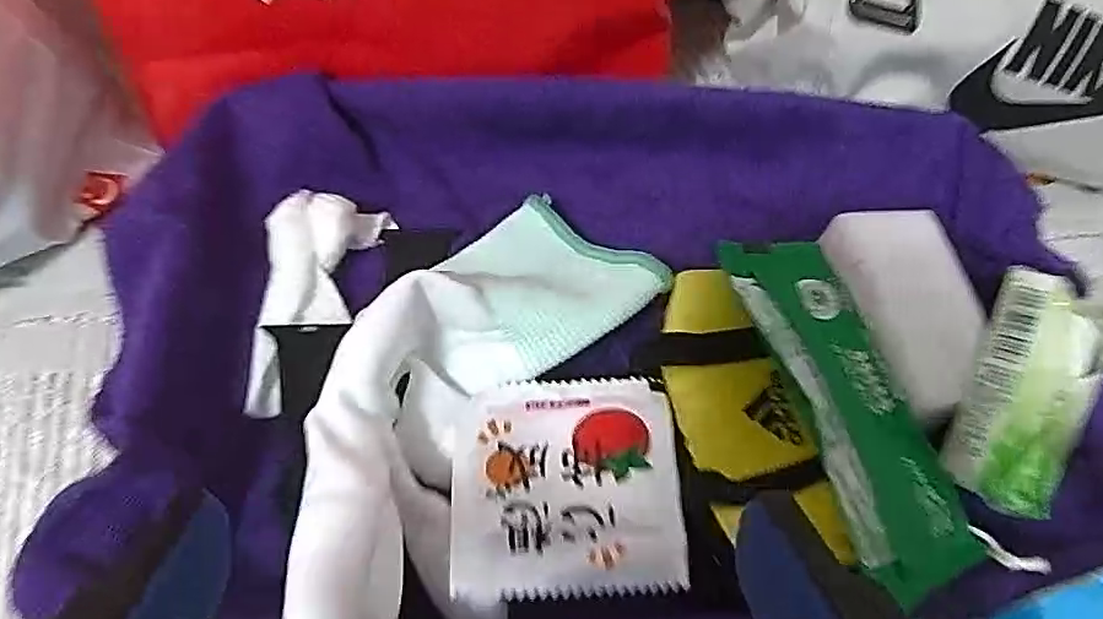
(1) Does the white printed packet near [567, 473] exceed the width that fits between gripper fingers opened to 10 cm?
1: No
2: Yes
Solution: 1
(2) compared to the white printed packet, is the purple cloth near [669, 169] closer to or farther from the camera?
1: closer
2: farther
Solution: 2
(3) For moving the purple cloth near [669, 169] to the white printed packet, state the direction in the image: up or down.
1: down
2: up
Solution: 1
